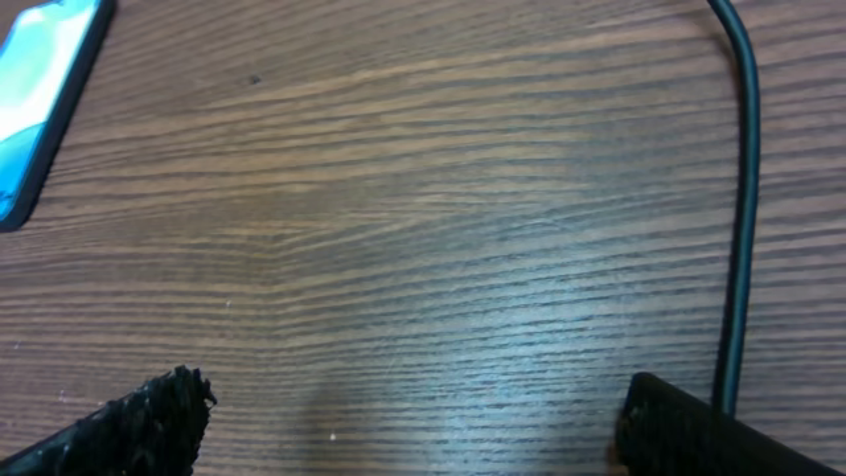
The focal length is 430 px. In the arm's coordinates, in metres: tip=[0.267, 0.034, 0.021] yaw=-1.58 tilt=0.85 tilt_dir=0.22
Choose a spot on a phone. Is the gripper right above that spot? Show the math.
Phone: at (57, 33)
Where the gripper would land: (447, 398)
Gap right in the picture: about -0.231 m
Gap up in the picture: about 0.200 m
Picture right, in the arm's axes = (cos(yaw), sin(yaw)) = (cos(-1.58), sin(-1.58)) = (-0.009, -1.000)
Picture up, in the arm's axes = (-sin(yaw), cos(yaw)) = (1.000, -0.009)
Move = gap right * picture right + gap up * picture up = -0.231 * (-0.009, -1.000) + 0.200 * (1.000, -0.009) = (0.202, 0.229) m
Goal = tip + move = (0.267, 0.034) + (0.202, 0.229) = (0.469, 0.263) m
Distance to move = sqrt(0.202^2 + 0.229^2) = 0.305 m
Lined up (within 0.02 m)? 0.305 >= 0.02, so no
